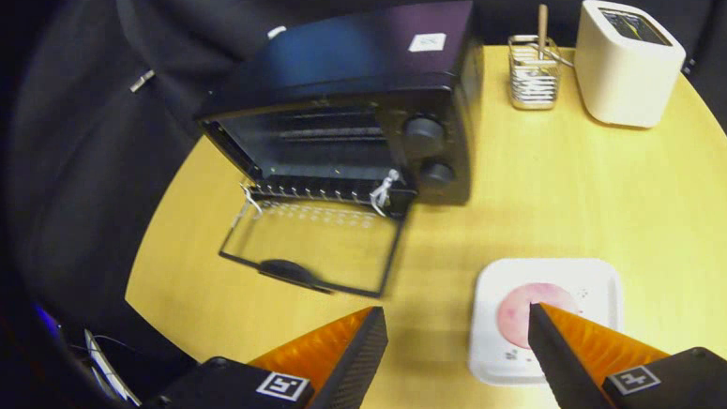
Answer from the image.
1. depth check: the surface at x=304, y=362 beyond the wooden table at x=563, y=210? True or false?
false
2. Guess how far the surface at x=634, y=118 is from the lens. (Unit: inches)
It's 12 inches away.
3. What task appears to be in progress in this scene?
The gripper appears to be approaching the round pink item on the white plate, possibly to place it in the open oven.
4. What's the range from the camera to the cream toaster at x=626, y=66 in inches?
9 inches.
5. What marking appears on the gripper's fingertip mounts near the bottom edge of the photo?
Each mount bears a square, black-and-white fiducial marker.
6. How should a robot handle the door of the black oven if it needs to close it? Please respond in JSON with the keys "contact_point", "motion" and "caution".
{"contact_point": "the handle along the outer edge of the door", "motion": "swing the door upward about its lower hinge until it is shut", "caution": "move gently and keep the gripper clear of the closing gap"}
